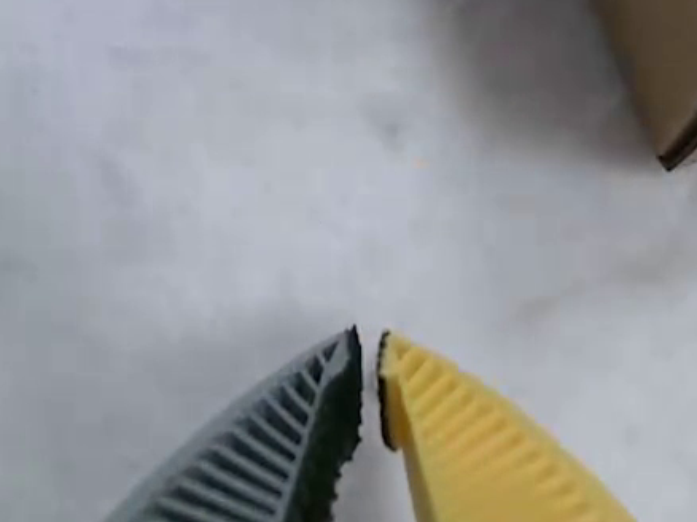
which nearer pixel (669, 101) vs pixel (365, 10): pixel (669, 101)
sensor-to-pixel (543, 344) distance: 0.154 m
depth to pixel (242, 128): 0.172 m
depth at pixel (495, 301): 0.156 m
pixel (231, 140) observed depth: 0.172 m
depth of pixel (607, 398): 0.150 m
